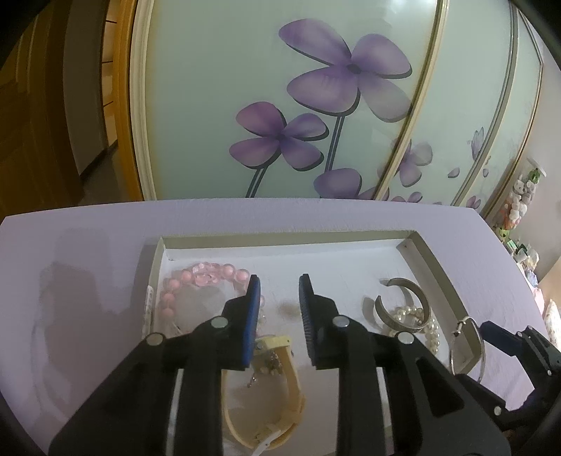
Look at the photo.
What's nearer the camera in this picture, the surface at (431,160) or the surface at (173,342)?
The surface at (173,342) is closer.
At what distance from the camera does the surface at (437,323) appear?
Depth: 17.6 cm.
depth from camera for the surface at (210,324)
About 7.5 cm.
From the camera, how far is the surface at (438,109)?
Close to 57.7 cm.
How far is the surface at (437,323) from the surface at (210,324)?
23.7 cm
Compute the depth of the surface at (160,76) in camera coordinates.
The surface at (160,76) sits about 35.2 cm away.
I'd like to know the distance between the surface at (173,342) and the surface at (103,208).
The distance is about 24.6 cm.
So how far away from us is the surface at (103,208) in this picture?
Somewhere near 21.0 cm.
